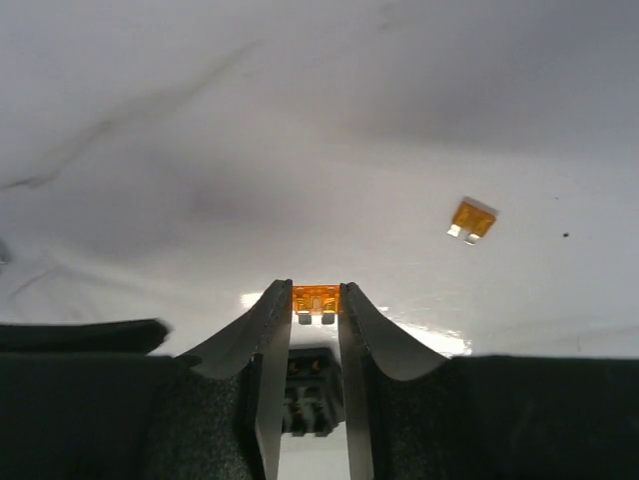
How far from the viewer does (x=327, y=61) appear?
0.647 ft

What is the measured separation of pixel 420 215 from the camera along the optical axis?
211 millimetres

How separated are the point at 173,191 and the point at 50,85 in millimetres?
103

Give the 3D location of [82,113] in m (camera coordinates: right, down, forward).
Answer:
(-0.152, -0.082, 0.246)

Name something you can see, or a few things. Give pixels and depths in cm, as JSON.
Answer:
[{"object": "orange fuse", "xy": [315, 298], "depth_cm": 14.8}]

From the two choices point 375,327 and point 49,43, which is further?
point 49,43

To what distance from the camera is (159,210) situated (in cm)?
25.5

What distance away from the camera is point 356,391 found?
79 mm

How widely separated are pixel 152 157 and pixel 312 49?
119 mm

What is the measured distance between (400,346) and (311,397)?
166mm

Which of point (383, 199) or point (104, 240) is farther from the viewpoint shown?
point (104, 240)

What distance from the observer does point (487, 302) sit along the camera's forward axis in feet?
0.710

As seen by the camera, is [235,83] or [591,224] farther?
[235,83]

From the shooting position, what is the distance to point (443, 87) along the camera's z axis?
0.615 ft

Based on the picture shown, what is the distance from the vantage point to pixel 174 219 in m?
0.254

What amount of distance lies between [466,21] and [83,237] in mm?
277

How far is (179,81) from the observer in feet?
0.727

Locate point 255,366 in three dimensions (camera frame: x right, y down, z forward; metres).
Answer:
(-0.012, 0.022, 0.071)
